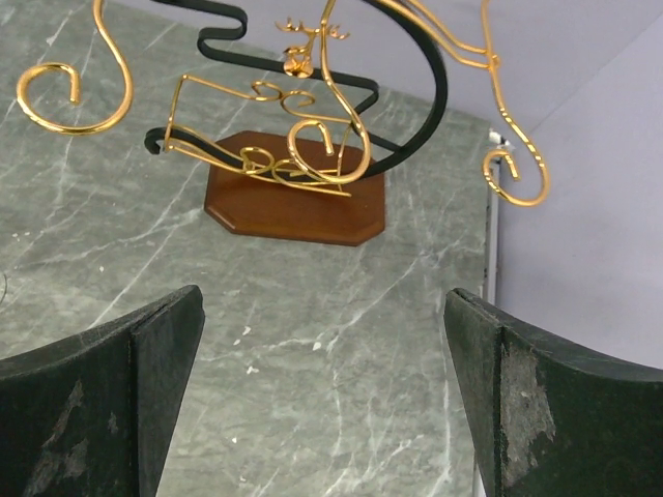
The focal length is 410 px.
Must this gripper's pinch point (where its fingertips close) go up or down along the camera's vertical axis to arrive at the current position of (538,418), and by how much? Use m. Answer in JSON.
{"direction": "down", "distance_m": 0.018}

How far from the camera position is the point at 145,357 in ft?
0.340

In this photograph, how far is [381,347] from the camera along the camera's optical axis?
46.3 centimetres

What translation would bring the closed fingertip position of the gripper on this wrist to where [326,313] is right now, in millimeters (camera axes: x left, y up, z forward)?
(11, -60, 313)

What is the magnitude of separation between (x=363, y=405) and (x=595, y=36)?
481 mm

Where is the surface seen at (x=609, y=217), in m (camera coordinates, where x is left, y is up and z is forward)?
(-0.275, 0.028, 0.410)

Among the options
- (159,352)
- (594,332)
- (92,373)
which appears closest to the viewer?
(92,373)

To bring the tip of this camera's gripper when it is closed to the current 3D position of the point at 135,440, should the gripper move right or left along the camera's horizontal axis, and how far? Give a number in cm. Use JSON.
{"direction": "left", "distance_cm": 4.7}

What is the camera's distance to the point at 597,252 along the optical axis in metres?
0.414

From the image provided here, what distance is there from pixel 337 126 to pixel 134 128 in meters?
0.254

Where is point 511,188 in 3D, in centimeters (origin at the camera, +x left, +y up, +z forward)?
(-25.3, 8.3, 59.8)

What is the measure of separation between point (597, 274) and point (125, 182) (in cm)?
51.7

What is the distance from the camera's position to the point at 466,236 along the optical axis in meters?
0.541

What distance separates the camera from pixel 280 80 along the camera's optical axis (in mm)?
560

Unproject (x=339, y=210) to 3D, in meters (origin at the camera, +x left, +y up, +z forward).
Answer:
(0.000, 0.042, 0.498)

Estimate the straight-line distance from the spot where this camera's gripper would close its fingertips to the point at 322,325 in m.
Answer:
0.316

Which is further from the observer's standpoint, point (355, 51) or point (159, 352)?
point (355, 51)

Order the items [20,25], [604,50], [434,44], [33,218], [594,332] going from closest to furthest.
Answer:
[434,44] < [594,332] < [33,218] < [604,50] < [20,25]

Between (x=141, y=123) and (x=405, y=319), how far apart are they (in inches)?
15.62

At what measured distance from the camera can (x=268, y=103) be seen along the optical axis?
54.3 centimetres

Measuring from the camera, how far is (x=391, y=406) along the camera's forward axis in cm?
44.3

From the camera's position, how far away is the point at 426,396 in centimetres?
45.6

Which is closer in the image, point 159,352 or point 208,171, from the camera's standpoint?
point 159,352

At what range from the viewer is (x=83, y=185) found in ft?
1.479

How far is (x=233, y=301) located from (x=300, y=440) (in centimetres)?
16.0

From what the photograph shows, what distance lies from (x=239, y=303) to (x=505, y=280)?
35.2 cm

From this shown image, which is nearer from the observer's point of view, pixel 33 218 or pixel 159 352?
pixel 159 352
